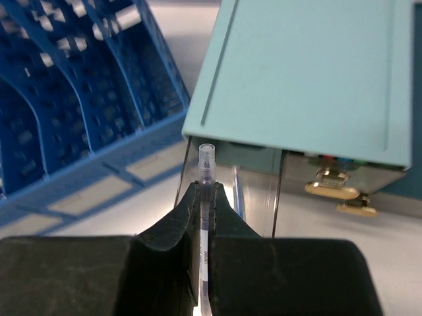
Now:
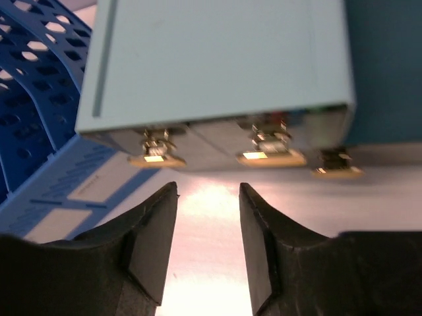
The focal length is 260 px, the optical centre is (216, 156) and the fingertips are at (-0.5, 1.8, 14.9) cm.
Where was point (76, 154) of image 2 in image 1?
[158, 134]
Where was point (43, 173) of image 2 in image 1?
[128, 143]
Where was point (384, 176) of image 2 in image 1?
[384, 221]
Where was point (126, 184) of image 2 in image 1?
[169, 169]
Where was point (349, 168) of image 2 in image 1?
[366, 209]
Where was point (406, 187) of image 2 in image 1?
[397, 234]
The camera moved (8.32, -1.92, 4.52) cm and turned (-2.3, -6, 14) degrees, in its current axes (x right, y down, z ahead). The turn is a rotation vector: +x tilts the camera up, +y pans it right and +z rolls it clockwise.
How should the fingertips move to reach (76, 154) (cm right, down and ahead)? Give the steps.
Same point in image 1: (158, 134)
Lens distortion: small
With the camera's turn undone = (158, 134) rotated by (2.3, 6, -14) degrees = (181, 135)
Shift in x = 181 - 76 = 105 px
Pixels from centre = 181 - 216 = -35 px
Depth = (focal length × move right - pixels from centre × move ahead) / shift = (260 × 8.32 - (-35) × 4.52) / 105 = (2163.2 - (-158.2)) / 105 = 2321.4 / 105 = 22.1 cm
Right of the camera = (x - centre x) × depth / focal length = (76 - 216) × 22.1 / 260 = -11.9 cm
Down from the camera = (y - centre y) × depth / focal length = (154 - 156) × 22.1 / 260 = -0.2 cm
From the fingertips = (right, down, depth) - fingertips = (-11.9, -0.2, 22.1) - (-0.5, 1.8, 14.9) = (-11.4, -2.0, 7.2) cm
Between the fingers? no
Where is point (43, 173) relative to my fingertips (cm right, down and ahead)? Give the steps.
Same point in image 1: (128, 143)
Lens distortion: small
With the camera's turn undone = (128, 143) rotated by (2.3, 6, -14) degrees = (155, 151)
Shift in x = 155 - 43 = 112 px
Pixels from centre = 155 - 216 = -61 px
Depth = (focal length × move right - pixels from centre × move ahead) / shift = (260 × 8.32 - (-61) × 4.52) / 112 = (2163.2 - (-275.72)) / 112 = 2438.92 / 112 = 21.8 cm
Right of the camera ≈ -14.7 cm
Down from the camera ≈ 1.4 cm
From the fingertips = (right, down, depth) - fingertips = (-14.7, 1.4, 21.8) - (-0.5, 1.8, 14.9) = (-14.2, -0.4, 6.9) cm
Between the fingers? no
